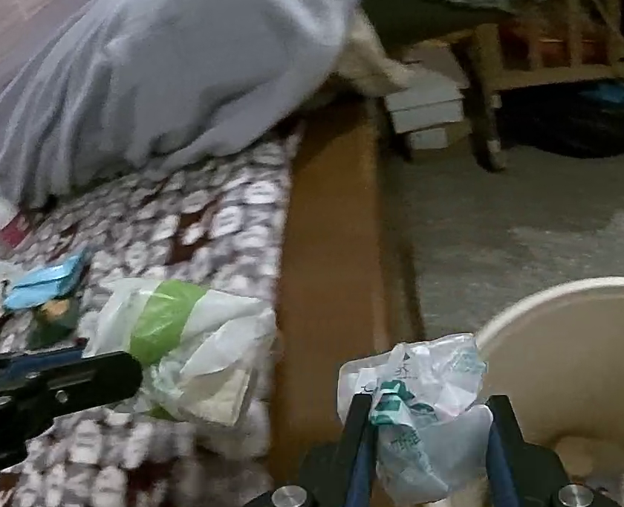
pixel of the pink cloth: no pink cloth visible
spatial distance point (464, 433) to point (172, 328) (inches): 4.4
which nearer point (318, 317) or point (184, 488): point (184, 488)
